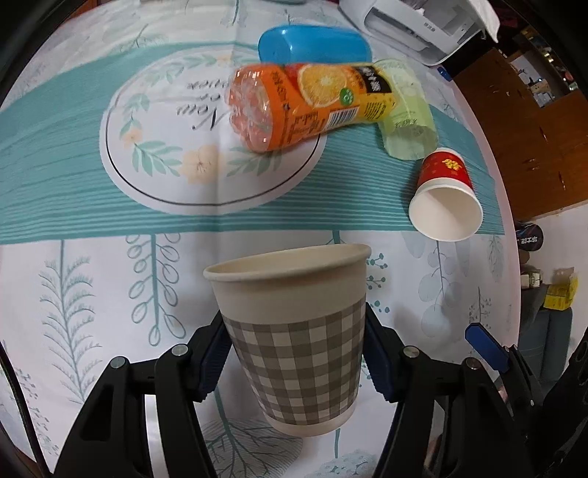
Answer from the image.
Question: At which pixel can you see the grey checked paper cup, and how far away, in cm?
Answer: <294, 342>, 7 centimeters

Question: Find a red paper cup and give the pixel.
Answer: <445, 199>

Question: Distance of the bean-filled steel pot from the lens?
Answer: No bean-filled steel pot in view, so I can't say.

